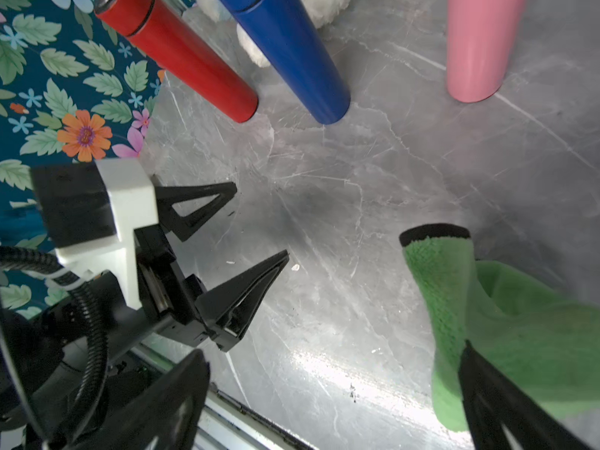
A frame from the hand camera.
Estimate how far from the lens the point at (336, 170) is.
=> Around 36.8 cm.
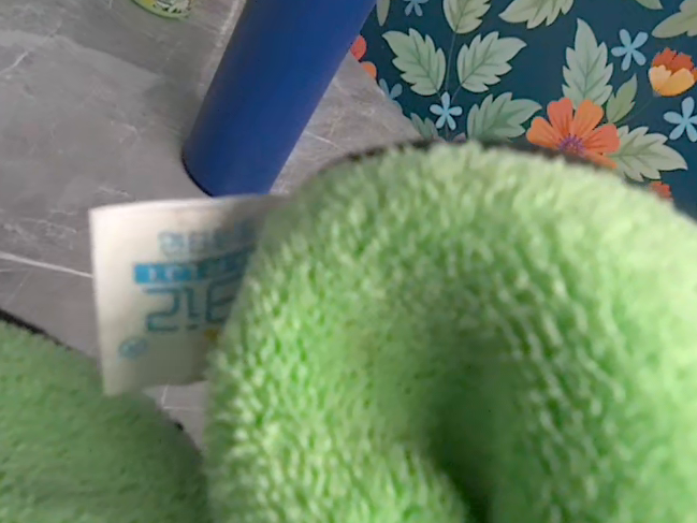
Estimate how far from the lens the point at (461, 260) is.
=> Around 6.1 cm.
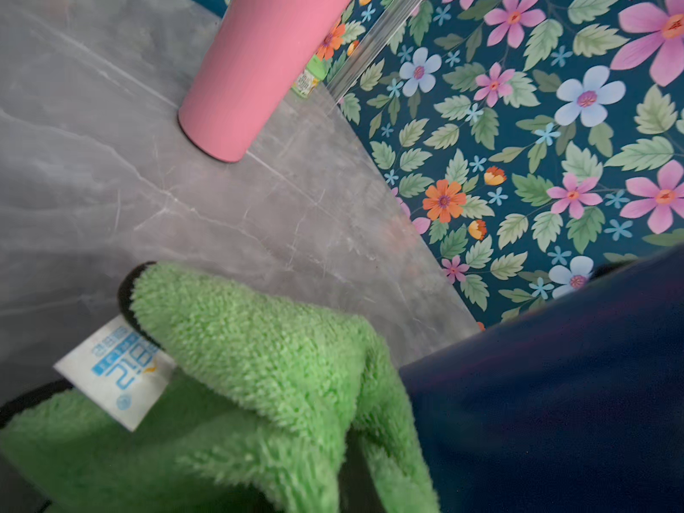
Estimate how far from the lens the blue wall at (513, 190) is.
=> Around 56.5 cm.
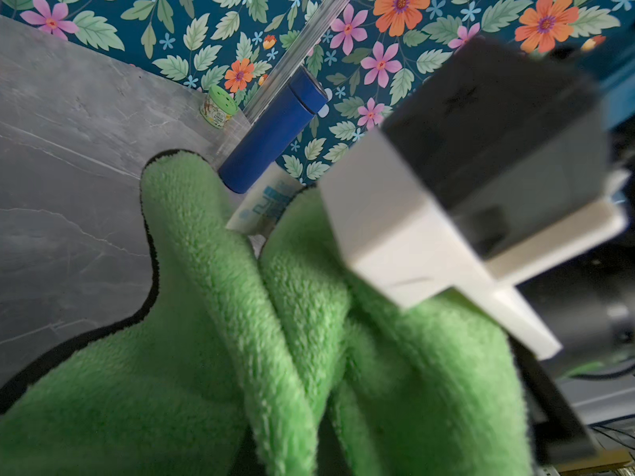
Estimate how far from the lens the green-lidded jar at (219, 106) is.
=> Around 53.8 cm.
